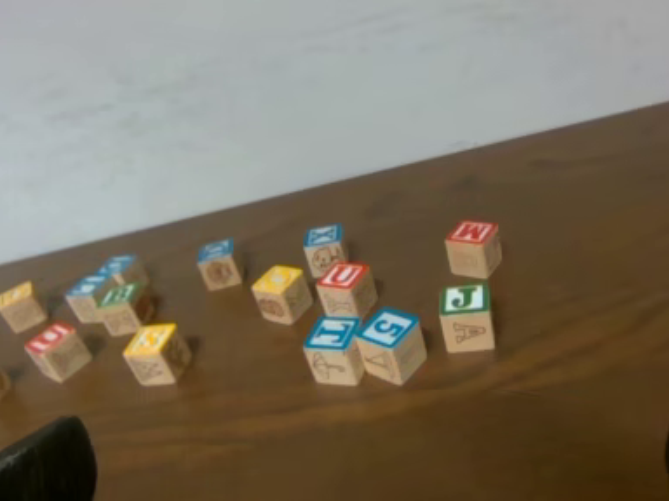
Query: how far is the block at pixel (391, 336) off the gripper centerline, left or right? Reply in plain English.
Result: Close to 0.012 metres to the right.
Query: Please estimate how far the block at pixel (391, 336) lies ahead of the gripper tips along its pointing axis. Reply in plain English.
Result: Approx. 0.214 metres.
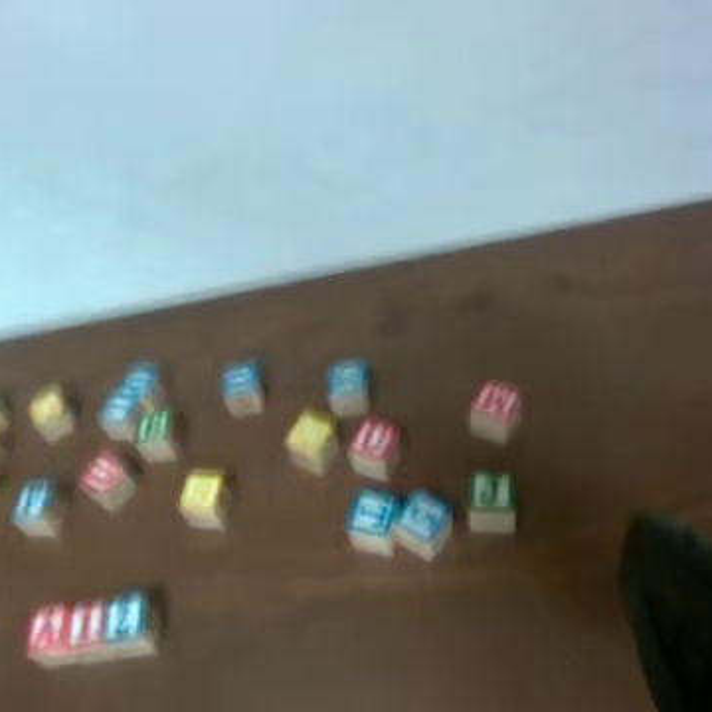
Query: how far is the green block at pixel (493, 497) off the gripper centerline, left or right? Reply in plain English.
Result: Close to 0.150 metres to the right.
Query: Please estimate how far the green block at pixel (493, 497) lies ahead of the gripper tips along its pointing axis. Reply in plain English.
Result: Approx. 0.294 metres.
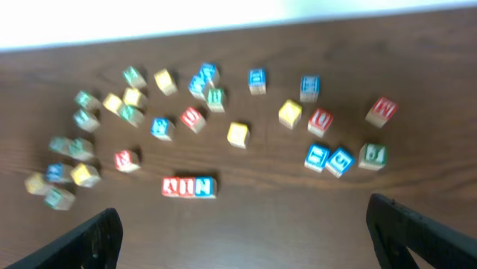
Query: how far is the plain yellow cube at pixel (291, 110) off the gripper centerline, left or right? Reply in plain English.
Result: Close to 0.092 metres to the right.
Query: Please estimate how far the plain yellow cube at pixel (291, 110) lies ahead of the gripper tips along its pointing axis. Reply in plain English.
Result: Approx. 0.323 metres.
